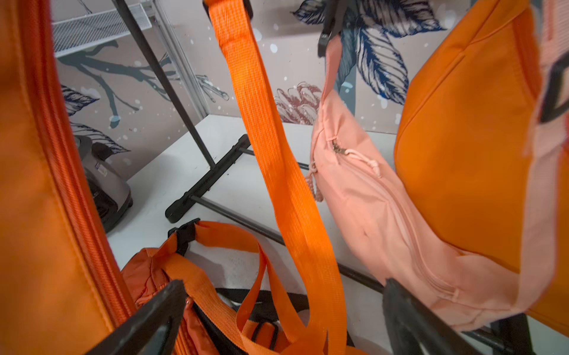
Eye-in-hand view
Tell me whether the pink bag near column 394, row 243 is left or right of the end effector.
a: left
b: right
b: right
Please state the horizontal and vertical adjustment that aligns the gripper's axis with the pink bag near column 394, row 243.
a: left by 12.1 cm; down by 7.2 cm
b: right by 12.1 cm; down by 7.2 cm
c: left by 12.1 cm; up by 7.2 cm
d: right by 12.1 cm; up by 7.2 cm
b: right by 12.1 cm; down by 7.2 cm
